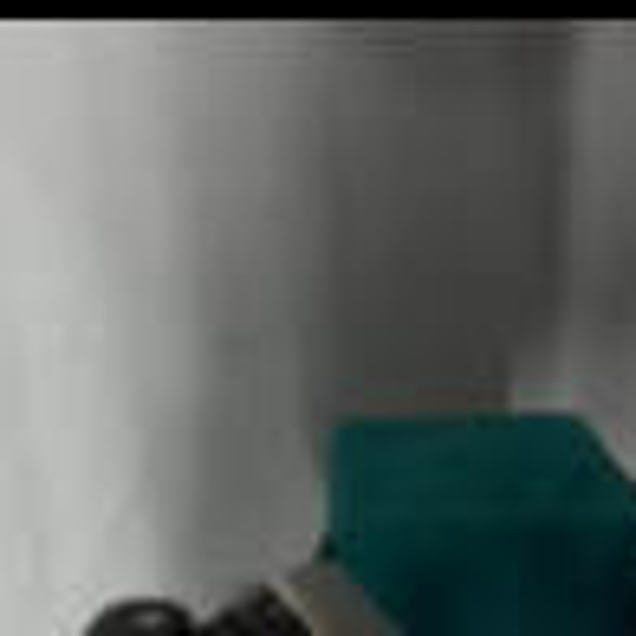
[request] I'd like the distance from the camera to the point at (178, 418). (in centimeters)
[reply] 23
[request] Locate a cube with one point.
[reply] (489, 561)
